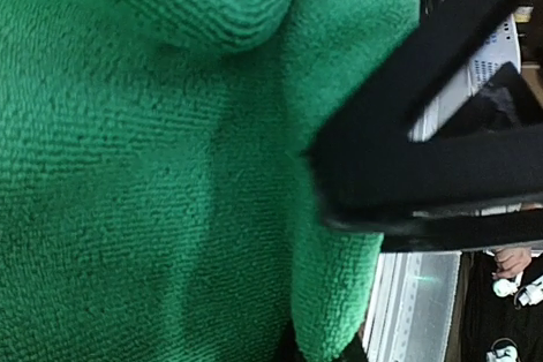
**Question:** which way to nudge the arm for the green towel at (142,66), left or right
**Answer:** left

